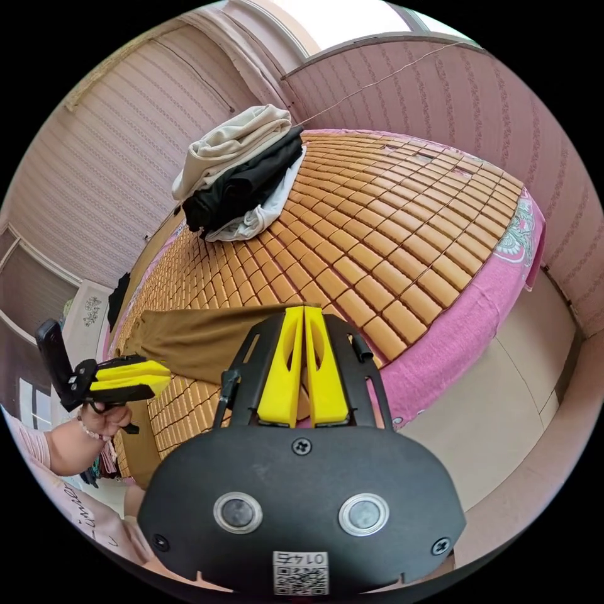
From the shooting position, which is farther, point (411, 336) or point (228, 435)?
point (411, 336)

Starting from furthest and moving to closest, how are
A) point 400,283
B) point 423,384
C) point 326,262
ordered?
point 326,262
point 400,283
point 423,384

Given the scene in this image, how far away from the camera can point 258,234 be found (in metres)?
0.334

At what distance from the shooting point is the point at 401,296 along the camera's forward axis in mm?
168

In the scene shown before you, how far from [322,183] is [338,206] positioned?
0.104 metres

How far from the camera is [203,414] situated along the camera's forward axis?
0.229 m

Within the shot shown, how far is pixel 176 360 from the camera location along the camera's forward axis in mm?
299

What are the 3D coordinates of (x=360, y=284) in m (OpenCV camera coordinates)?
(0.064, -0.027, 0.195)

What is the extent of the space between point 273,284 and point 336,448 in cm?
23.6

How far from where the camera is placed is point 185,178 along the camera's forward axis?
11.34 inches

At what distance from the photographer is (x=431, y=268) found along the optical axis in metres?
0.161

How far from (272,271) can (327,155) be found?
1.256ft

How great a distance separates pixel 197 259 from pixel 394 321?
1.657 ft

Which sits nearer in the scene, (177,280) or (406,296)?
(406,296)

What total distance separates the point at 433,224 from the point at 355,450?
251 millimetres

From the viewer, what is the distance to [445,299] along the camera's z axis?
0.471 ft

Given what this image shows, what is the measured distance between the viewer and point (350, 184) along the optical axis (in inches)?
10.81

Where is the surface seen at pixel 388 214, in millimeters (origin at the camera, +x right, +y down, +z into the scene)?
(119, -132, 212)

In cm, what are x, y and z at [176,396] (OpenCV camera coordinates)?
(-26.0, 17.9, 27.7)

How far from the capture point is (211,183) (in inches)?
10.82

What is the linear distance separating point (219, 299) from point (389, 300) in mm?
287

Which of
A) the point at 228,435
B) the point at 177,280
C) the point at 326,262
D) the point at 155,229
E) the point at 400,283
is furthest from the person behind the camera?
the point at 155,229

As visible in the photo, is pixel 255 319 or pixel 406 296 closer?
pixel 406 296
